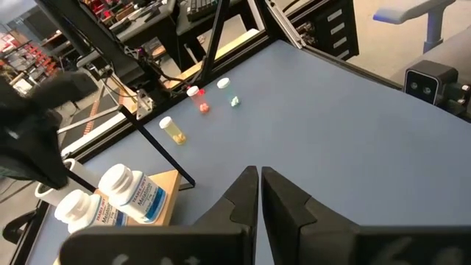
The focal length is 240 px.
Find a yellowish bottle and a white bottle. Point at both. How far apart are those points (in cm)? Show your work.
Yellowish bottle: pixel (167, 124), depth ≈ 47.9 cm
White bottle: pixel (136, 195), depth ≈ 30.5 cm
Gap in the image plane ≈ 9.9 cm
Depth gap = 47.9 - 30.5 = 17.4 cm
Total distance = √(gap in the image plane² + depth gap²) = √(9.9² + 17.4²) = 20.0 cm
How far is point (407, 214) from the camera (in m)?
0.250
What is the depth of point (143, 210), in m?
0.314
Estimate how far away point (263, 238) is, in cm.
30.0
